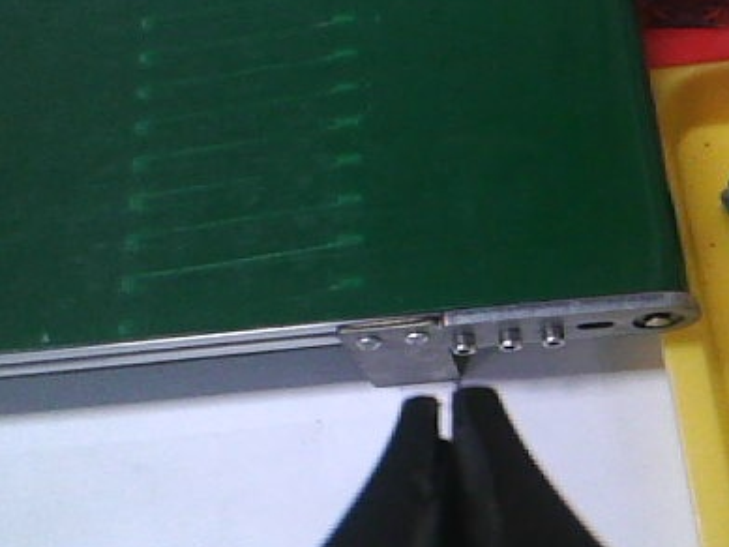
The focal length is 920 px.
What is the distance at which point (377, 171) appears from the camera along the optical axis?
0.31 meters

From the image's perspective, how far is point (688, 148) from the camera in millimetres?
363

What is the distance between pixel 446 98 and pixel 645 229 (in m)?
0.08

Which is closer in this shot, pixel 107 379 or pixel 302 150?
pixel 302 150

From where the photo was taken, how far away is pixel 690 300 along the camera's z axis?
10.93 inches

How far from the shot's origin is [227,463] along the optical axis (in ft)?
1.18

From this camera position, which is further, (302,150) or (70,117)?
(70,117)

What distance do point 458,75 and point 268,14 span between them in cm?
7.6

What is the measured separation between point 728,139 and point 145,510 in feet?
0.88

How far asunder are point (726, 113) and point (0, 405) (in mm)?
311

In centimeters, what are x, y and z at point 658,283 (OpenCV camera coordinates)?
(9.1, 0.3, 27.9)

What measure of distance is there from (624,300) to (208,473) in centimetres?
17.2

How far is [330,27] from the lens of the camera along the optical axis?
1.095 ft

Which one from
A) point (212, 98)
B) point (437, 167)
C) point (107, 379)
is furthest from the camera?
point (107, 379)

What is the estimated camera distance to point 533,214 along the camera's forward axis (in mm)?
295

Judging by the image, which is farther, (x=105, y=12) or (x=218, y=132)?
(x=105, y=12)

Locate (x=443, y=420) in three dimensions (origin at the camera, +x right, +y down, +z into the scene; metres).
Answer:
(0.018, 0.034, 0.213)

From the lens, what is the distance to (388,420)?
0.35 meters

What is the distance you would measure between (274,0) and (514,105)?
101 millimetres

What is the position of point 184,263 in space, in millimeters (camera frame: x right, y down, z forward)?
(-59, -4, 311)

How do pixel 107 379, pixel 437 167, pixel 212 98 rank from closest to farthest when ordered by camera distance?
pixel 437 167 < pixel 212 98 < pixel 107 379

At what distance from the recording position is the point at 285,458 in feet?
1.17

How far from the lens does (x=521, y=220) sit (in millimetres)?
295
